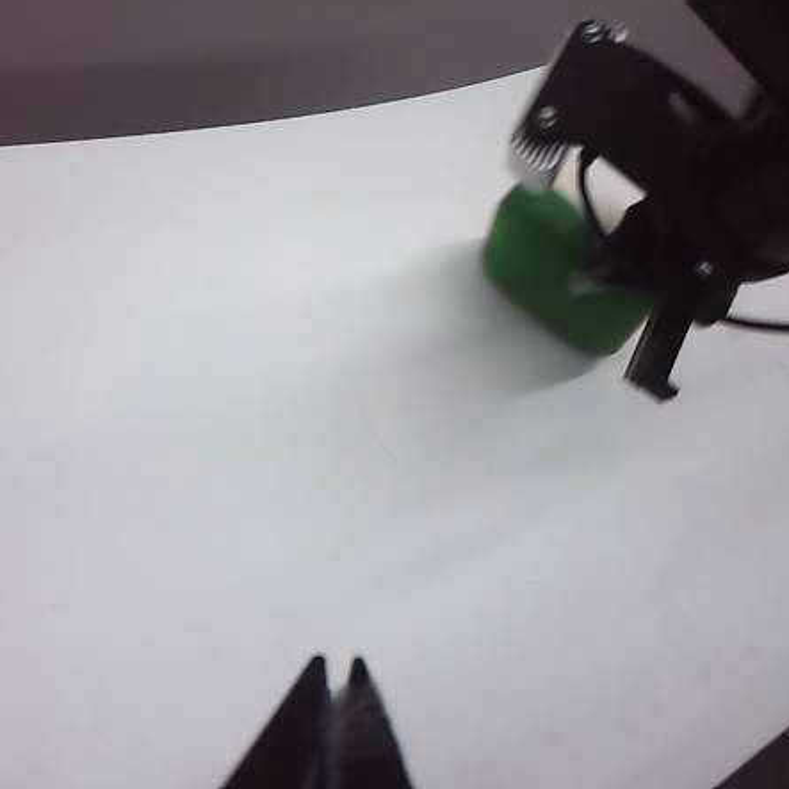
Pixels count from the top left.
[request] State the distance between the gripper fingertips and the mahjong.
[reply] I'd put it at 14.2 inches.
